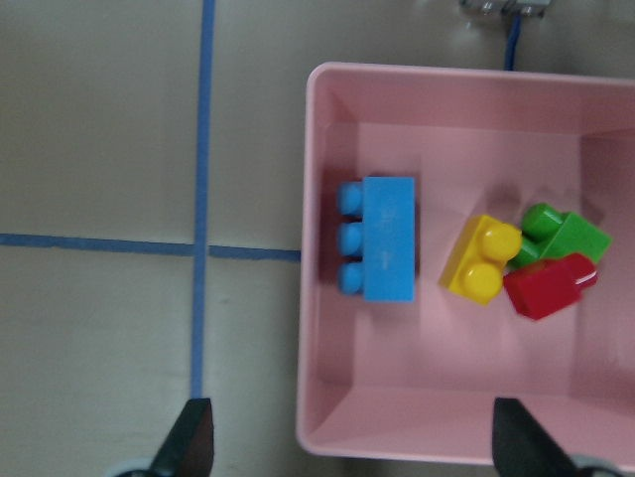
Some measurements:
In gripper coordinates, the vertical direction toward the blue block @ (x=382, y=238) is up.
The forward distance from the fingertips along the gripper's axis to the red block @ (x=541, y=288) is 0.16 m.
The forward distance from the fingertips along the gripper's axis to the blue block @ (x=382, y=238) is 0.19 m.
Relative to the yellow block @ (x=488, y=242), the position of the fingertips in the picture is lower.
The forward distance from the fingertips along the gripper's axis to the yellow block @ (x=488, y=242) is 0.18 m.
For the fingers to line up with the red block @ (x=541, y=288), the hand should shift 0.14 m to the right.
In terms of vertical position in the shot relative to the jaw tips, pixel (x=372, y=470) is further down.
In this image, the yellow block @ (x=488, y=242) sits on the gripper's right.
